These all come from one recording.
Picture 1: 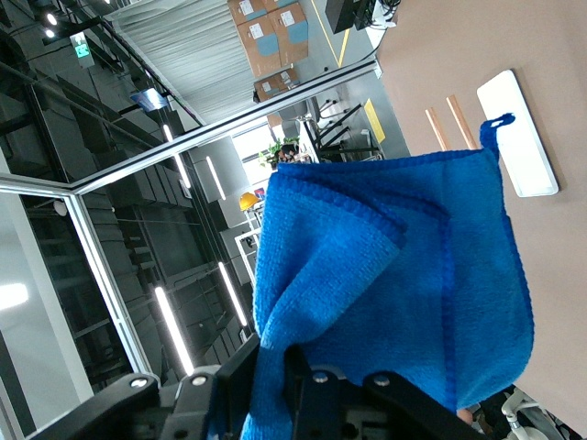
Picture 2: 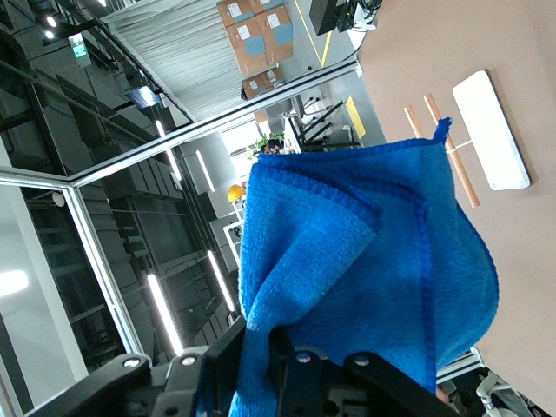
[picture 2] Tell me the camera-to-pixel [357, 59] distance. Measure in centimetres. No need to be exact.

121 cm

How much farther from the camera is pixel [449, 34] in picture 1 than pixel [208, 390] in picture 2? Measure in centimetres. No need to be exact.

68 cm

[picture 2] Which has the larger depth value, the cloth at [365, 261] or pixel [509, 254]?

pixel [509, 254]

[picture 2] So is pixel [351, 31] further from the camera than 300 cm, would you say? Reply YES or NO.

NO

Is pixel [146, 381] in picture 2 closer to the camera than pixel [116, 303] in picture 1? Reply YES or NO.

YES

